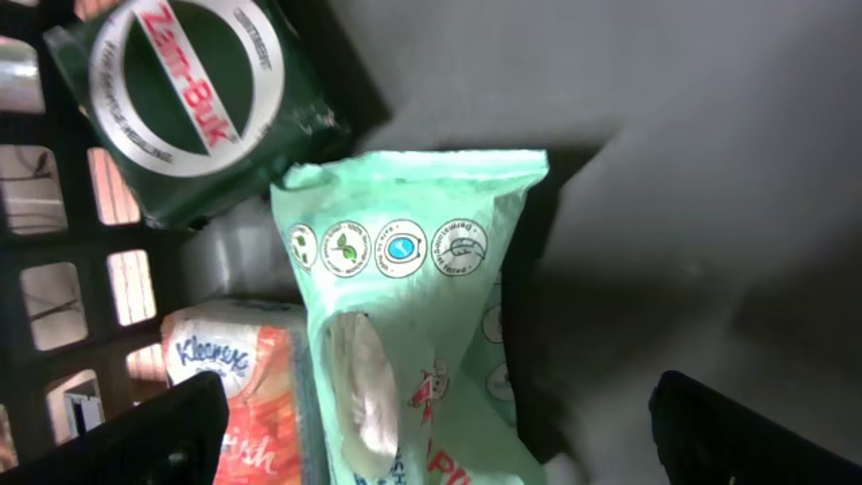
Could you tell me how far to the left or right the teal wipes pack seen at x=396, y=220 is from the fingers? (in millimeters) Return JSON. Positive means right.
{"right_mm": -9}
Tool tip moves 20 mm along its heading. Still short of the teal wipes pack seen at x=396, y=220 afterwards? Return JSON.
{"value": true}
